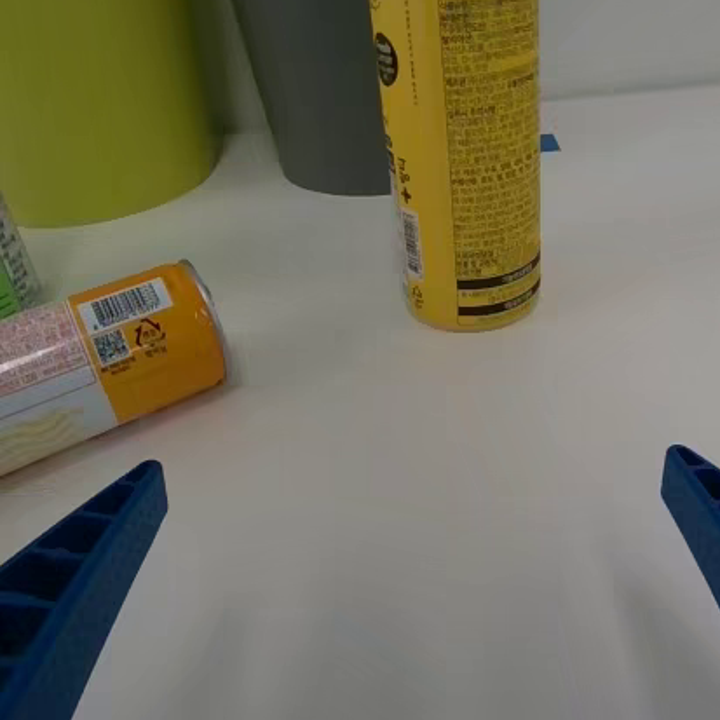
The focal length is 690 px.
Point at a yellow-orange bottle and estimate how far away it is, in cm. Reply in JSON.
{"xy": [455, 67], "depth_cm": 23.7}
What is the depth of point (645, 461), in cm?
22.6
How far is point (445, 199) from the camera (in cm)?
26.4
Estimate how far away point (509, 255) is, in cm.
28.1
